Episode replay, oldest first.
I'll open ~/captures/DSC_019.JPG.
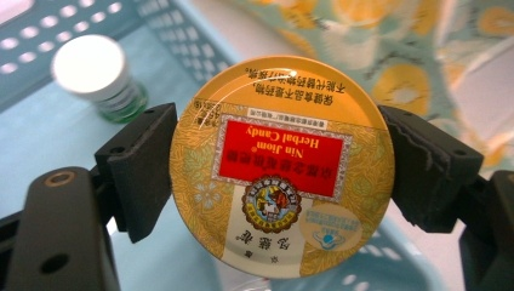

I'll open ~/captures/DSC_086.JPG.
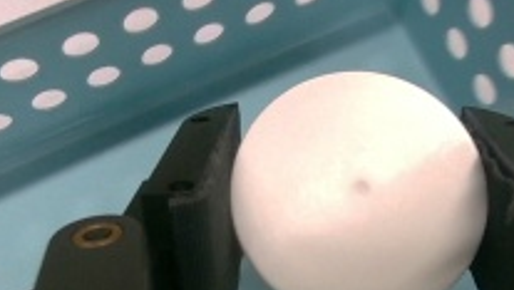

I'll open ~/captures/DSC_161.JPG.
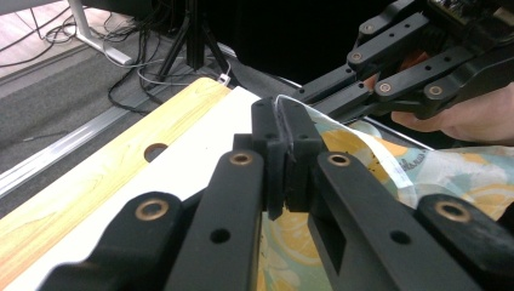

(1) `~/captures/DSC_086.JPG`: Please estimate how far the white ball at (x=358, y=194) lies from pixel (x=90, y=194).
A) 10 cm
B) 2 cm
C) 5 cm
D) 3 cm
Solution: A) 10 cm
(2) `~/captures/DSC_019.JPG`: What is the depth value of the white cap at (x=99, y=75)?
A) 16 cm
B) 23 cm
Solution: A) 16 cm
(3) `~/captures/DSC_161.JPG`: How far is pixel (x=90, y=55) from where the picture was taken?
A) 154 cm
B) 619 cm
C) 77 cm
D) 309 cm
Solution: A) 154 cm
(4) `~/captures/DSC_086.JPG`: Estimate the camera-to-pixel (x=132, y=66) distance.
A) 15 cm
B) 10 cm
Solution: A) 15 cm
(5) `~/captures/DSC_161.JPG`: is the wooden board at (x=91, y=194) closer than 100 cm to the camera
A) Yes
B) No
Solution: A) Yes
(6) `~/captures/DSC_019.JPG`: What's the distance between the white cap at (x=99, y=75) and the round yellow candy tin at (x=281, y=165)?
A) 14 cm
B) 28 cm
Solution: A) 14 cm
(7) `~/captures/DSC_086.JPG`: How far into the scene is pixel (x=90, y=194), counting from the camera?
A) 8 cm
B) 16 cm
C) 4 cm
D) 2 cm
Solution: B) 16 cm
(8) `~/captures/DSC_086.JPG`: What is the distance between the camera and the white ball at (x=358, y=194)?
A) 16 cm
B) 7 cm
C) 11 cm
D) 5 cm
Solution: B) 7 cm
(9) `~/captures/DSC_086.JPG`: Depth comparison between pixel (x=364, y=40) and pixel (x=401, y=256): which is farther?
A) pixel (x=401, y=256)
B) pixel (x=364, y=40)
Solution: B) pixel (x=364, y=40)
